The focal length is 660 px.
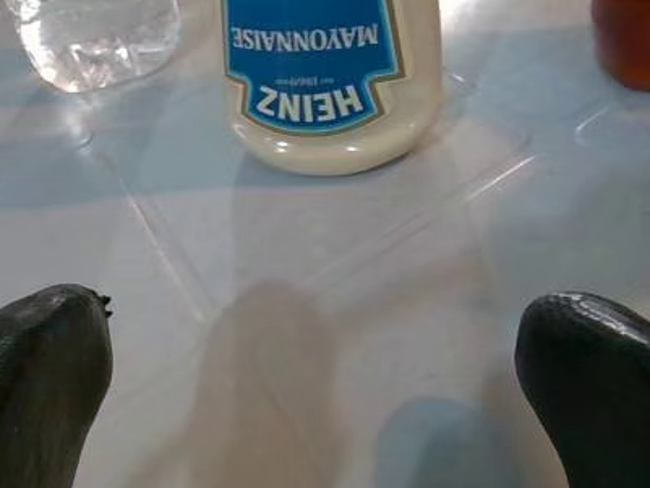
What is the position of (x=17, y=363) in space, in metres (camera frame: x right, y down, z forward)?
(-0.034, 0.013, 0.070)

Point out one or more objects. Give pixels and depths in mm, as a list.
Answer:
- mayonnaise [323,23]: 154 mm

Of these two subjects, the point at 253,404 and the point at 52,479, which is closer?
the point at 52,479

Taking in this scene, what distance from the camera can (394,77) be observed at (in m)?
0.167

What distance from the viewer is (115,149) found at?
0.705 feet

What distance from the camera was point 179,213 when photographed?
18.3 cm

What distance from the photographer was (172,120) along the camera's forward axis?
225 millimetres

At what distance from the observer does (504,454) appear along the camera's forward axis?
115 millimetres

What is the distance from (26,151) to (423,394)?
0.168 metres

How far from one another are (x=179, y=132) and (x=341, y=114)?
0.235 feet

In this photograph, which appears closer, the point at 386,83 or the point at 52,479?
the point at 52,479

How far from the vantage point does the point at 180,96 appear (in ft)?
0.785

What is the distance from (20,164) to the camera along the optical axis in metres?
0.218

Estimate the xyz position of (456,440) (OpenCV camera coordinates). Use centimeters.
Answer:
(2.3, 3.5, 11.8)

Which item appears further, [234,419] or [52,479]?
[234,419]

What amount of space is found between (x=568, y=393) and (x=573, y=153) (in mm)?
103

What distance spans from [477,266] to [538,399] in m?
0.057

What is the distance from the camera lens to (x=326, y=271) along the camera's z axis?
15.6 centimetres
